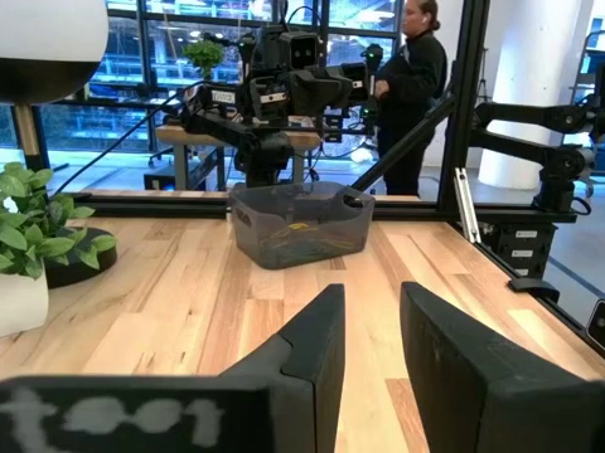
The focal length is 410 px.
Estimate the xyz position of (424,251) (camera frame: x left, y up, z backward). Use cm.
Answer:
(-19.7, -4.0, -64.5)

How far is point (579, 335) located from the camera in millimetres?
421

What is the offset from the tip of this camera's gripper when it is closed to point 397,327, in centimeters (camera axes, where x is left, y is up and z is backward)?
(-8.4, -9.1, -33.0)

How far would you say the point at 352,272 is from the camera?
22.25 inches

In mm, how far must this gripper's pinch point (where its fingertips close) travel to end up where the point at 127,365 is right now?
340

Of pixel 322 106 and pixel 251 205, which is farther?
pixel 251 205

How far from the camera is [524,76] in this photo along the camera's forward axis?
327.7 centimetres

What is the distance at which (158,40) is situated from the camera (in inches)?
139.70

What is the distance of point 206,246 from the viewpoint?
0.64m

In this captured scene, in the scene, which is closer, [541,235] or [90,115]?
[541,235]

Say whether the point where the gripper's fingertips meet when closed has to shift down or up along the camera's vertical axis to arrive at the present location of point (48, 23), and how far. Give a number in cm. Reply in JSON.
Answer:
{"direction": "up", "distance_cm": 21.8}

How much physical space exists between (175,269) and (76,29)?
29.5 cm

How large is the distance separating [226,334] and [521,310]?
13.68 inches

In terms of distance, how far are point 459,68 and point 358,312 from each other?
478mm

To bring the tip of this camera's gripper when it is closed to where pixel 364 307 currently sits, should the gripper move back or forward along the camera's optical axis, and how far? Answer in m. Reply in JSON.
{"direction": "forward", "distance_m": 0.370}

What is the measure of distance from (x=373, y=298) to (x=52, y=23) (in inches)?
17.52

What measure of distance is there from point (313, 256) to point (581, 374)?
0.35 meters

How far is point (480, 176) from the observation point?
3766 mm

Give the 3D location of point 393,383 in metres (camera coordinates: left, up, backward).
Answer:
(-0.082, -0.140, -0.356)

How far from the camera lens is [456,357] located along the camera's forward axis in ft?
0.22

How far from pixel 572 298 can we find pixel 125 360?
8.123 feet

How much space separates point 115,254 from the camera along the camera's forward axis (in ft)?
1.93

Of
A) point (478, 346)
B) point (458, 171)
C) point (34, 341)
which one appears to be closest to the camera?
point (478, 346)

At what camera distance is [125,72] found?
3.67 metres

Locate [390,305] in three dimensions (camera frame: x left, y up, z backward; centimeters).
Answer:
(-10.6, -9.5, -48.4)

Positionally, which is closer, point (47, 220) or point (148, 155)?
point (47, 220)

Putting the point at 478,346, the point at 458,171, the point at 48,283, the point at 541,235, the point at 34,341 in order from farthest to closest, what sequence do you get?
the point at 541,235
the point at 458,171
the point at 48,283
the point at 34,341
the point at 478,346
